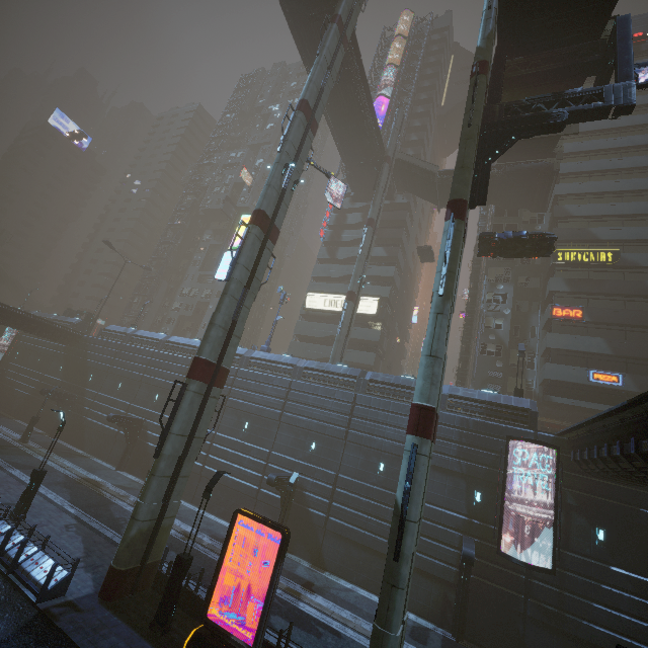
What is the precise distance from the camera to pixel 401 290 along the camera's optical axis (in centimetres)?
4644

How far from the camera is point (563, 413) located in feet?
99.6

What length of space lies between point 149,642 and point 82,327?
4560 cm

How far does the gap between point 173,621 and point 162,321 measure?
53.3 metres

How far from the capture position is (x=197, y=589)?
14664 millimetres

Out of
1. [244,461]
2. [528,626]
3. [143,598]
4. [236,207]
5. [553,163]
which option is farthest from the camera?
[236,207]

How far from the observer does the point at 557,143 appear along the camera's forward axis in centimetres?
2848

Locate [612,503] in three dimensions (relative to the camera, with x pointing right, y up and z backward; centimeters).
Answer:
(1574, -982, -1770)

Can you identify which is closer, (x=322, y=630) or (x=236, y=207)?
(x=322, y=630)

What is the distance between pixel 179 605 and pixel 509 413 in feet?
69.1

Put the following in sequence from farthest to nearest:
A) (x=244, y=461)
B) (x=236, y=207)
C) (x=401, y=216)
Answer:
(x=236, y=207), (x=401, y=216), (x=244, y=461)

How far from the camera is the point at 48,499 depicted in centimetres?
2050

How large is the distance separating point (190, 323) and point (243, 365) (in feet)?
105

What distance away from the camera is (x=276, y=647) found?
1188 centimetres

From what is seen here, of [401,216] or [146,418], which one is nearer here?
[146,418]

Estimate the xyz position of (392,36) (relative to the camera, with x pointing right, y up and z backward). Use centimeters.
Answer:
(1318, 5537, -6250)

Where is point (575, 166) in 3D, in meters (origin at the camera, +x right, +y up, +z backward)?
(28.15, 17.62, -36.25)

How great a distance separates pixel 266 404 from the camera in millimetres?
28078

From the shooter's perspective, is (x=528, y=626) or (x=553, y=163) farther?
(x=553, y=163)

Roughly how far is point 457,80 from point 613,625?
71.4 m

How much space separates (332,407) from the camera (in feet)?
84.5

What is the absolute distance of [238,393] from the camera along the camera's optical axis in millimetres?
29625

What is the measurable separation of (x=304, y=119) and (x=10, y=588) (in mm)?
27366
